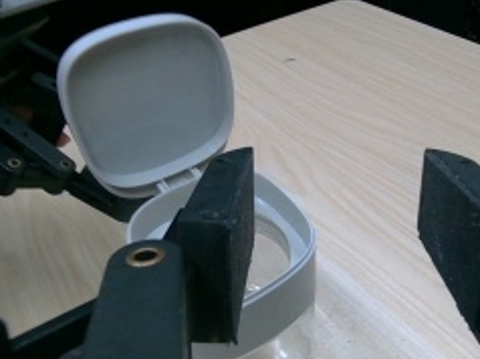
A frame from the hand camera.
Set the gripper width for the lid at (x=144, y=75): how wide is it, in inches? 3.0in
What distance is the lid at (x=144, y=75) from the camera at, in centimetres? 19.6cm
